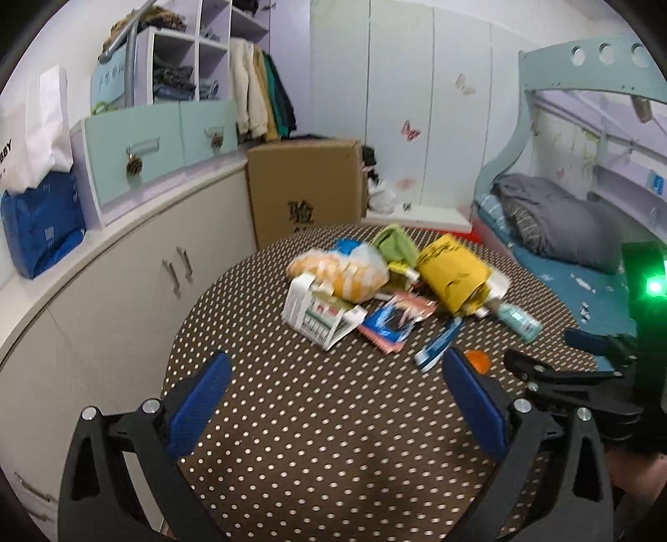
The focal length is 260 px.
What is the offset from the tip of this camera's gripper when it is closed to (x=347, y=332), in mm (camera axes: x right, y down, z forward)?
(14, 21, 136)

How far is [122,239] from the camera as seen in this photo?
42.2 cm

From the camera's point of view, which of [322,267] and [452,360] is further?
[322,267]

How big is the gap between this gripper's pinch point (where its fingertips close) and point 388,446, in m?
0.115

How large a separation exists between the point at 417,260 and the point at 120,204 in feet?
2.350

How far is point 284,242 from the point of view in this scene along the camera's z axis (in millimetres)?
457

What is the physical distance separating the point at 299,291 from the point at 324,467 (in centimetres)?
17.9

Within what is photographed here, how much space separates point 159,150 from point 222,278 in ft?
1.849

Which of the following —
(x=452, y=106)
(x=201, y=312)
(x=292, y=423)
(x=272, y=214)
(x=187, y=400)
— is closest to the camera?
(x=187, y=400)

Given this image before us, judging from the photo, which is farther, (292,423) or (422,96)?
(422,96)

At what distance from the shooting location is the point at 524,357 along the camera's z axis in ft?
0.463

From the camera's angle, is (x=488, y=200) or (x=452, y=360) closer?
(x=452, y=360)

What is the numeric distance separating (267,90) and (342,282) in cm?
114.9

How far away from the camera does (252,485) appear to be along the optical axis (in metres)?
0.139

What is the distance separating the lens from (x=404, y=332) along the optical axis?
263 mm

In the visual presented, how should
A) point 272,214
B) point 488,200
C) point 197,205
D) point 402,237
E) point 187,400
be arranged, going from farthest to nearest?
point 488,200 → point 272,214 → point 197,205 → point 402,237 → point 187,400

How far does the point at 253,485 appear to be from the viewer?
0.139 m

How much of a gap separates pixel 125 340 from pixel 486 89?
2.094m

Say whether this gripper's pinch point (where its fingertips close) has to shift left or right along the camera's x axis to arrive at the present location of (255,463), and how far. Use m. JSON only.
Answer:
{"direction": "left", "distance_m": 0.062}

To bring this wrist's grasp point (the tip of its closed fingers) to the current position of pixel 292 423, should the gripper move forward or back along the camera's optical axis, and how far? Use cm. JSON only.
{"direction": "forward", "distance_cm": 5.8}

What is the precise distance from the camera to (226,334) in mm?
272

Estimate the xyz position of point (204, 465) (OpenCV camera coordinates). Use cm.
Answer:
(-10.6, 15.1, 14.6)

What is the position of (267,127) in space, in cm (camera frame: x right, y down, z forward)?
(-31.6, -71.0, 102.2)

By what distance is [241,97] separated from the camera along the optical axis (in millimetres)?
856

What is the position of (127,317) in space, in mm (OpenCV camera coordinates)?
(-487, 92, 451)

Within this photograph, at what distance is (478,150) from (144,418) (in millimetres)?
1857

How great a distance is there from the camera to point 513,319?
0.259m
